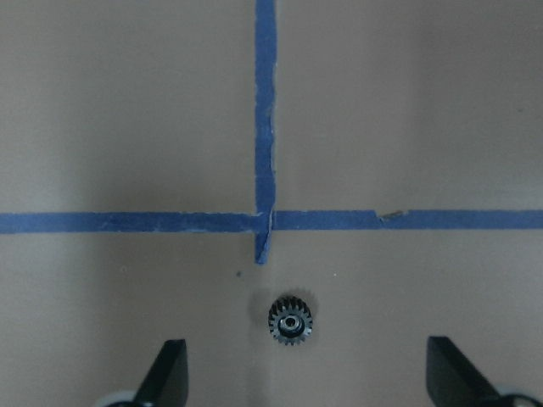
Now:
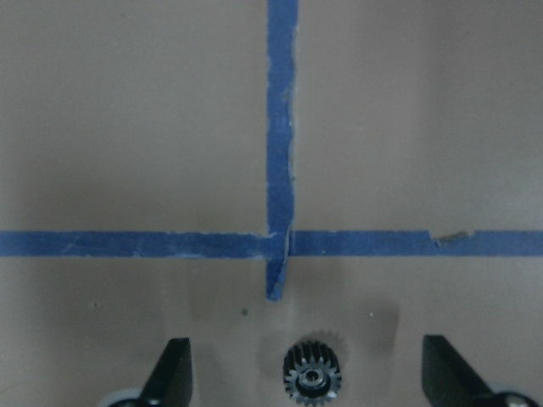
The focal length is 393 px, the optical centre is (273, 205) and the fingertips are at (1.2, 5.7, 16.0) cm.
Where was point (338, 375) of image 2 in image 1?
[309, 319]
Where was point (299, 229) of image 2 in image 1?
[280, 209]
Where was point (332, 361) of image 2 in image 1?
[305, 309]
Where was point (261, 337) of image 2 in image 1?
[252, 294]
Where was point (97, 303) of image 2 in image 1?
[125, 268]
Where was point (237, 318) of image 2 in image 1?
[233, 279]
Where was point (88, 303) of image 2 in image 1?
[119, 268]
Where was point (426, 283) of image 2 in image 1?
[374, 250]
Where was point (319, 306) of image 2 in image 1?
[295, 269]
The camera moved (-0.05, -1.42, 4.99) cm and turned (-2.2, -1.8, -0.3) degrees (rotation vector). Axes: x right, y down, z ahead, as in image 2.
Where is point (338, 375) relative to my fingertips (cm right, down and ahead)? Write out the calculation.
Same point in image 1: (309, 319)
Lens distortion: small
Without the rotation = (309, 319) rotated by (2.2, 1.8, 0.3) degrees = (320, 303)
Shift in y = 303 - 375 = -72 px
Pixels from centre = 303 - 205 = 98 px
Depth = (focal length · move down - pixels from centre · move ahead) / shift = (393 · (-1.42) - 98 · 4.99) / (-72) = (-558.06 - 489.02) / (-72) = -1047.08 / (-72) = 14.5 cm
Right of the camera = (x - centre x) · depth / focal length = (338 - 273) · 14.5 / 393 = 2.4 cm
Down from the camera = (y - centre y) · depth / focal length = (375 - 205) · 14.5 / 393 = 6.3 cm
Offset = (right, down, depth) - fingertips = (2.4, 6.3, 14.5) - (1.2, 5.7, 16.0) = (1.2, 0.6, -1.5) cm
Is that point where the fingertips would close? yes
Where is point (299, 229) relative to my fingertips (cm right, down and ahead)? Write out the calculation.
Same point in image 1: (280, 209)
Lens distortion: small
Without the rotation = (280, 209) rotated by (2.2, 1.8, 0.3) degrees = (292, 194)
Shift in y = 194 - 229 = -35 px
Pixels from centre = 194 - 205 = -11 px
Depth = (focal length · move down - pixels from centre · move ahead) / shift = (393 · (-1.42) - (-11) · 4.99) / (-35) = (-558.06 - (-54.89)) / (-35) = -503.17 / (-35) = 14.4 cm
Right of the camera = (x - centre x) · depth / focal length = (299 - 273) · 14.4 / 393 = 1.0 cm
Down from the camera = (y - centre y) · depth / focal length = (229 - 205) · 14.4 / 393 = 0.9 cm
Offset = (right, down, depth) - fingertips = (1.0, 0.9, 14.4) - (1.2, 5.7, 16.0) = (-0.2, -4.8, -1.6) cm
Is that point where the fingertips would close? no
